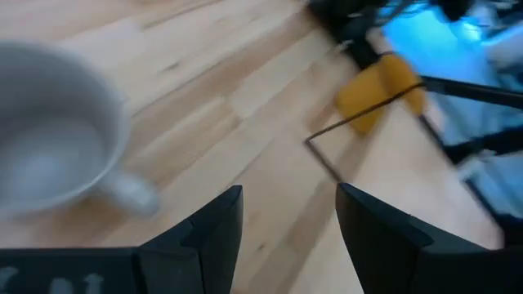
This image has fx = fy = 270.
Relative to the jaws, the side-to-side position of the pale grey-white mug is 19 cm left.
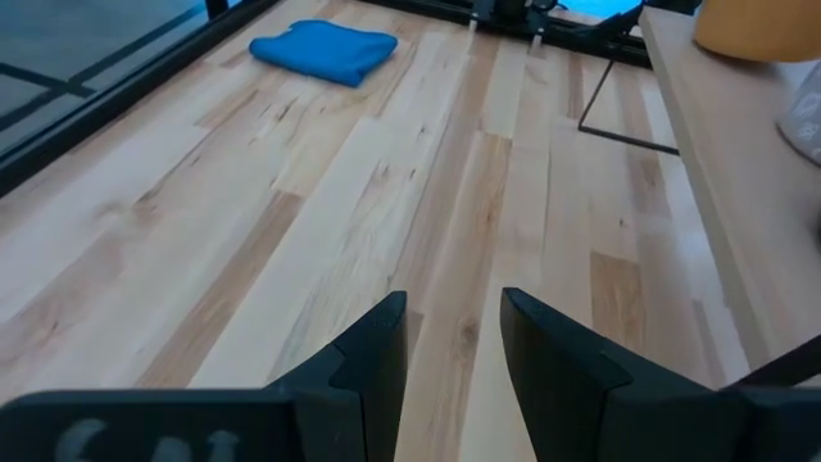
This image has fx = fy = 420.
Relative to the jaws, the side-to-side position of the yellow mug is 25 cm right.
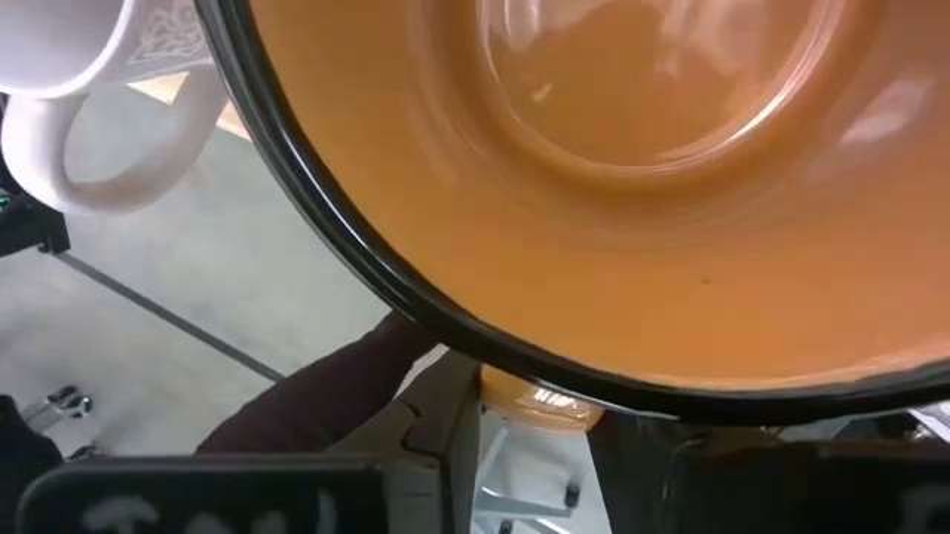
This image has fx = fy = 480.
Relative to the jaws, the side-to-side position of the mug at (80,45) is 10 cm left.
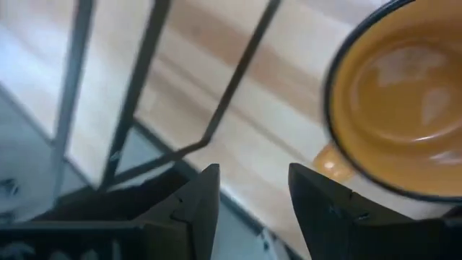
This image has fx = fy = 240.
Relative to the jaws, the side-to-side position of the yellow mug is 13 cm right.
